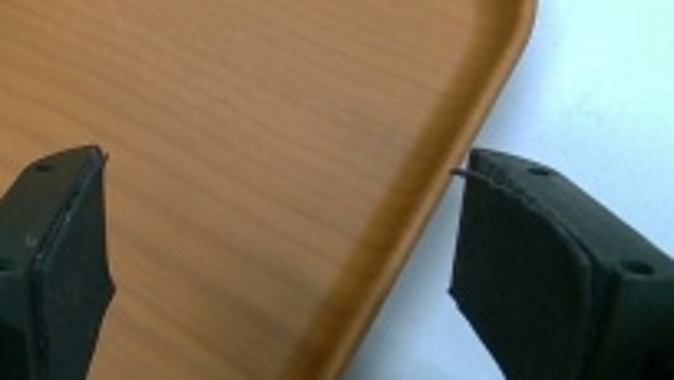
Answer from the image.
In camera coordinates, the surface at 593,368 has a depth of 0.08m.
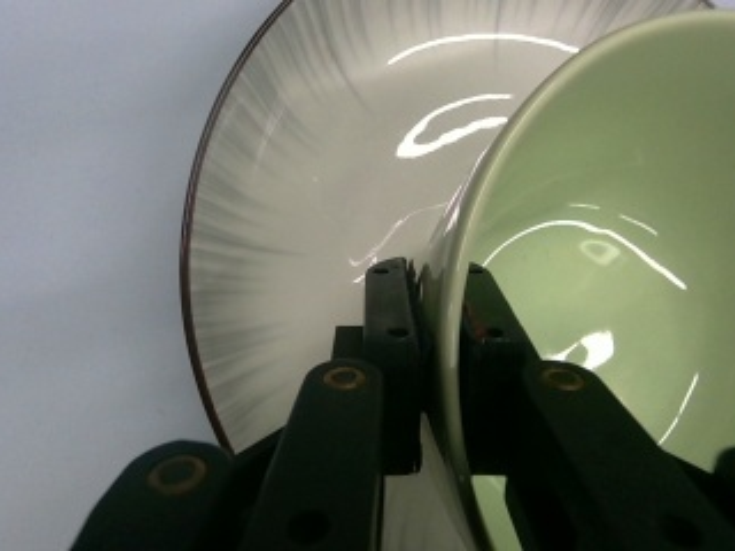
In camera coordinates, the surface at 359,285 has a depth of 0.14m.
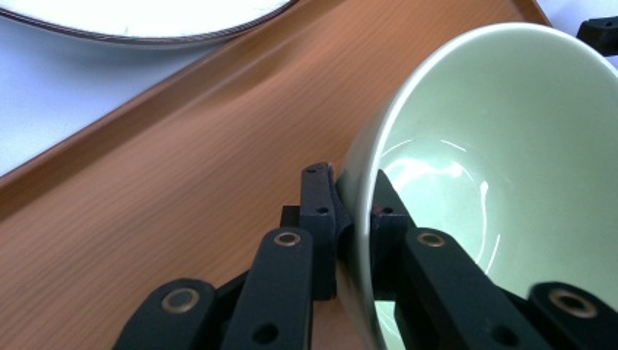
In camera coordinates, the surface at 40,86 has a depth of 0.11m.
